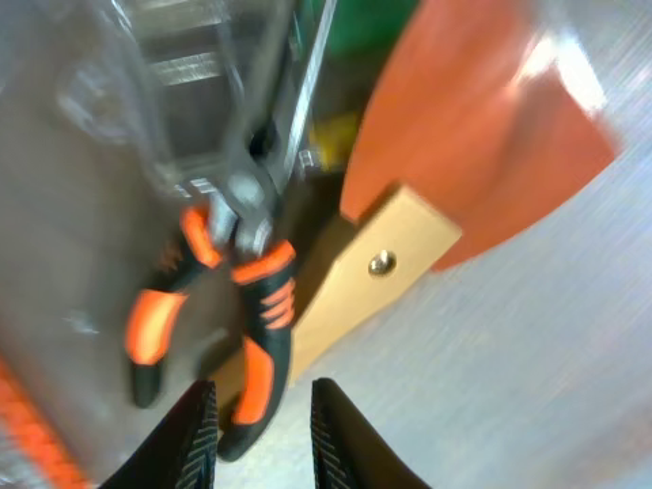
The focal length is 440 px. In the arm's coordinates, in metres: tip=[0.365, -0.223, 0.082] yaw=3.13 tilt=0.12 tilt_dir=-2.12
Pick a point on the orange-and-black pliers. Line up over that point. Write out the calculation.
Orange-and-black pliers: at (264, 276)
Spot straight below the gripper: (255, 305)
Offset right in the image ≈ 0.003 m
Offset up in the image ≈ 0.009 m
Image right, in the arm's axes = (cos(yaw), sin(yaw)) = (cos(3.13), sin(3.13)) = (-1.000, 0.012)
Image up, in the arm's axes = (-sin(yaw), cos(yaw)) = (-0.012, -1.000)
Move = offset right × image right + offset up × image up = 0.003 × (-1.000, 0.012) + 0.009 × (-0.012, -1.000) = (-0.003, -0.009) m
Goal = tip + move = (0.365, -0.223) + (-0.003, -0.009) = (0.362, -0.232) m
Length of the move = √((-0.003)² + (-0.009)²) = 0.009 m
Lined up already (within 0.02 m)? 0.009 < 0.02, so yes
